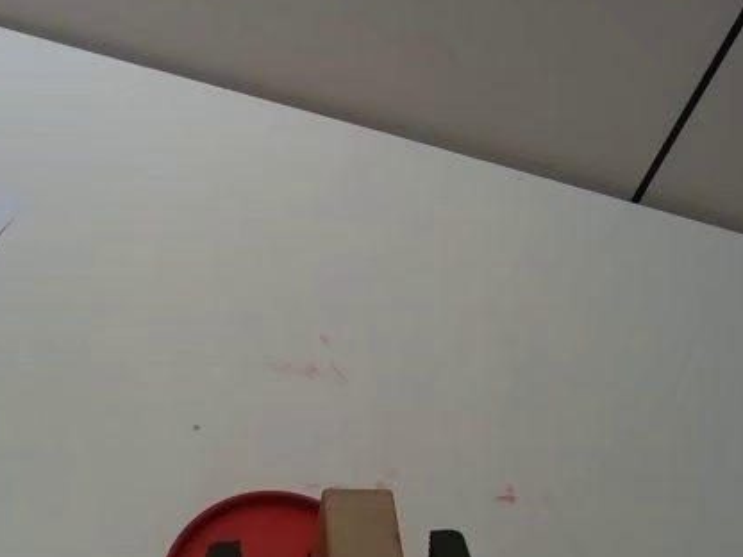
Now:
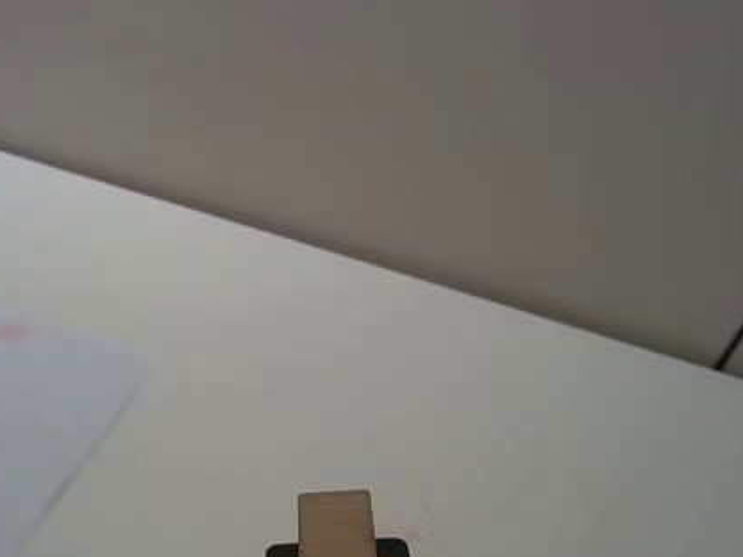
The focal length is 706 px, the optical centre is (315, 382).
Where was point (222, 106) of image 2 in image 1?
out of view
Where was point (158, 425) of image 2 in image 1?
[28, 269]
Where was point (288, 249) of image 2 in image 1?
[177, 85]
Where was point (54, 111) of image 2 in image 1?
out of view
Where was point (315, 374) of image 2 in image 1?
[207, 213]
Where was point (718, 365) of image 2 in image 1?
[635, 196]
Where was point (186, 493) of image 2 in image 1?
[62, 337]
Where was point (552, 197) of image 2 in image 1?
[461, 11]
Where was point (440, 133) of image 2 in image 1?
out of view
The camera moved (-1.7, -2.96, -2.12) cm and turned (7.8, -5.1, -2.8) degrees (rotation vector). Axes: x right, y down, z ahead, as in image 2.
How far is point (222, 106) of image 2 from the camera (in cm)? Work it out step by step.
Match in image 1: out of view, so can't triangulate
Depth by eye ≈ 39.4 cm
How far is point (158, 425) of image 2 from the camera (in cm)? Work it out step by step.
Match in image 1: (28, 269)
Lens distortion: small
With the camera's turn undone = (28, 269) rotated by (-7.8, 5.1, 2.8) degrees = (105, 356)
Parallax in y = 356 − 425 = -69 px
Pixels from centre = 356 − 382 = -26 px
Depth = (focal length × move down − pixels from centre × move ahead) / parallax = (706 × (-2.96) − (-26) × (-2.12)) / (-69) = (-2089.76 − 55.12) / (-69) = -2144.88 / (-69) = 31.1 cm
